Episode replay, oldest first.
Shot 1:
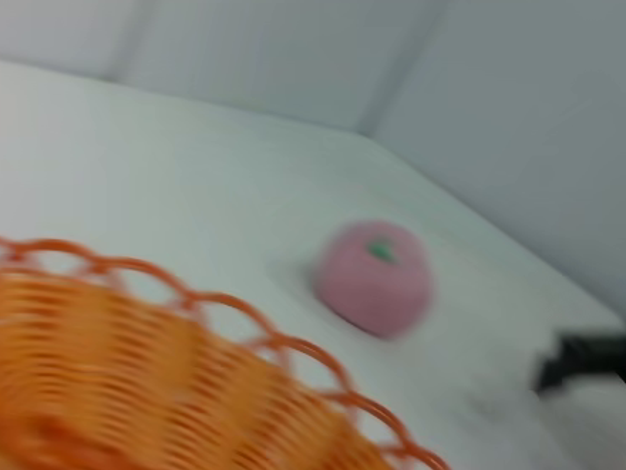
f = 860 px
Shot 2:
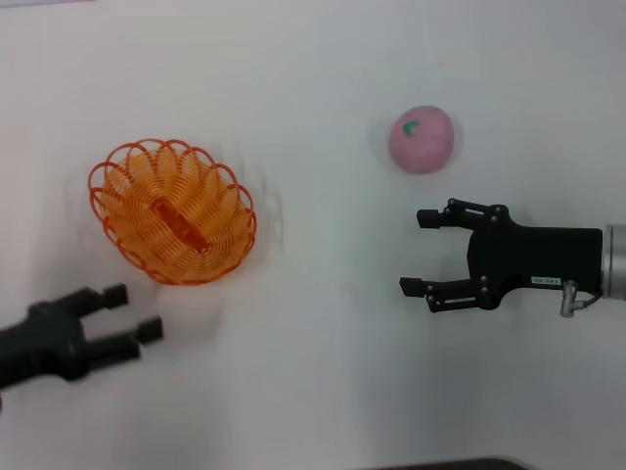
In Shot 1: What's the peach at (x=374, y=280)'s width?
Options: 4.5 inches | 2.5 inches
2.5 inches
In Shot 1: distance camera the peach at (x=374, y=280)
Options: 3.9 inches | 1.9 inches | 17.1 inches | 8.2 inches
17.1 inches
